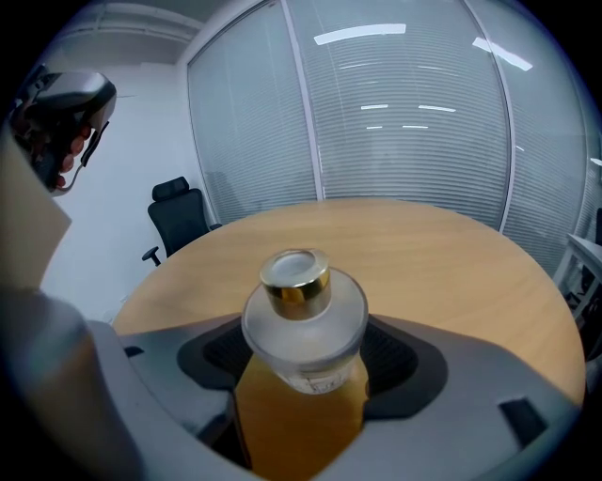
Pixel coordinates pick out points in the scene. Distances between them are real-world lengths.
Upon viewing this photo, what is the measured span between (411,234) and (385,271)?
0.162 metres

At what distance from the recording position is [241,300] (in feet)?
0.565

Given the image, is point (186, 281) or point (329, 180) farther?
point (329, 180)

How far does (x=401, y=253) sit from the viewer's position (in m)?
0.218

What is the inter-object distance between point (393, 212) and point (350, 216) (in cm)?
15.1

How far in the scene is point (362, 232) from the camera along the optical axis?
312mm

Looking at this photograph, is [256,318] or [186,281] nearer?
[256,318]

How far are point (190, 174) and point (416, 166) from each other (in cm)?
181.2

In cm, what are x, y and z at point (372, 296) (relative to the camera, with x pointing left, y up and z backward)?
(-8.1, -6.2, -15.4)

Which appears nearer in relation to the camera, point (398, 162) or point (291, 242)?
point (291, 242)

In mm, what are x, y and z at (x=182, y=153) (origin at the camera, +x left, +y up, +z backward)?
(1229, 915, -1032)

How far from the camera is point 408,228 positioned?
11.72 inches

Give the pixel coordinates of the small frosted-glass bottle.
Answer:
(304, 319)

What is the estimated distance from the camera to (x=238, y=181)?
0.974 meters

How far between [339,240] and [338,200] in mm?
471

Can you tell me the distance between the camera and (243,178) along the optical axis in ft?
3.100

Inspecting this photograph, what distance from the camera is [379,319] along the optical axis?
0.214ft

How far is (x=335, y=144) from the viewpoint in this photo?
24.81 inches
